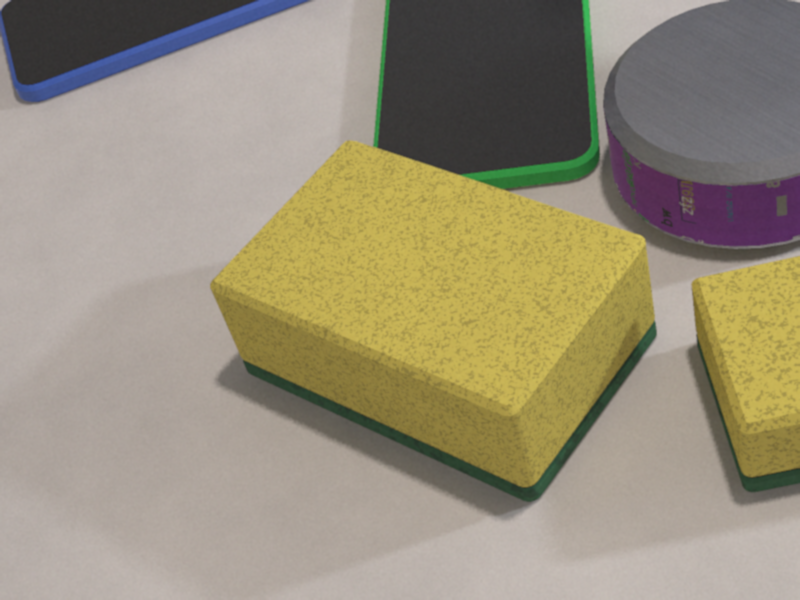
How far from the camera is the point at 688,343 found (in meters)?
0.420

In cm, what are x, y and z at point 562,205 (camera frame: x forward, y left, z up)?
(46.9, -5.2, 3.0)

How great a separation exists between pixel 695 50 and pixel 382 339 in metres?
0.145

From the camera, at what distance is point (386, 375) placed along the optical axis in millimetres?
390

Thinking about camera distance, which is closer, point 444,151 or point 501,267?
point 501,267

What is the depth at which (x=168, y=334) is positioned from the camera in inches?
18.38

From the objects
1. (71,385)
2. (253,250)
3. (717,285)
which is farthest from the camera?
(71,385)

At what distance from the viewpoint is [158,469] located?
42.9cm

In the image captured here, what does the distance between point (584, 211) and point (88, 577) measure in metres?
0.189

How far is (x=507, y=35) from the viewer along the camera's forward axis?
0.522 meters

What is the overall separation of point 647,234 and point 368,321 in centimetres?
10.6

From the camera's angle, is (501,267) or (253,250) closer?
(501,267)

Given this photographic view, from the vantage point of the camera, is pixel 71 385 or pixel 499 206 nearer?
pixel 499 206

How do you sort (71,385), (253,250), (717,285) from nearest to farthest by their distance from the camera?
(717,285) → (253,250) → (71,385)

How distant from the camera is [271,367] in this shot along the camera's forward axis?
0.433 metres

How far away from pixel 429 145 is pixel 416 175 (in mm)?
60

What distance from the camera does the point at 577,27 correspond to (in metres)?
0.516

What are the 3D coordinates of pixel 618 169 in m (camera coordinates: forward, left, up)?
(0.450, -0.067, 0.040)

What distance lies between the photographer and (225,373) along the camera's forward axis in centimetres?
45.0

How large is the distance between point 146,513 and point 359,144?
12.8 cm

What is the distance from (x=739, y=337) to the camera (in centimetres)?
38.1

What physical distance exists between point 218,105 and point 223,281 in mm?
143

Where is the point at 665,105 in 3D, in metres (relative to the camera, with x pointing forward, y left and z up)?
(0.438, -0.080, 0.058)
